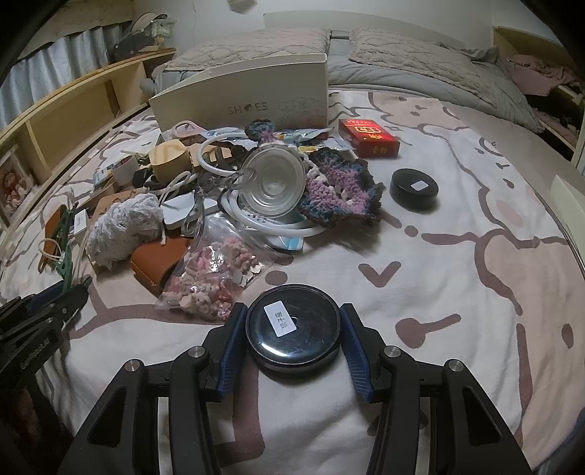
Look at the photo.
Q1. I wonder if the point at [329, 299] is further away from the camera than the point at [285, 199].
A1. no

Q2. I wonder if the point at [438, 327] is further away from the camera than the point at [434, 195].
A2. no

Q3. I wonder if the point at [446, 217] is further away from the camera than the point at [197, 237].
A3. yes

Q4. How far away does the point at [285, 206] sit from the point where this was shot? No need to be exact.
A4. 161mm

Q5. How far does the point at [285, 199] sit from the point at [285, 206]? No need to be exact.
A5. 5mm

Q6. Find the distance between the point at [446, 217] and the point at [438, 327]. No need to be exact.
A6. 113mm

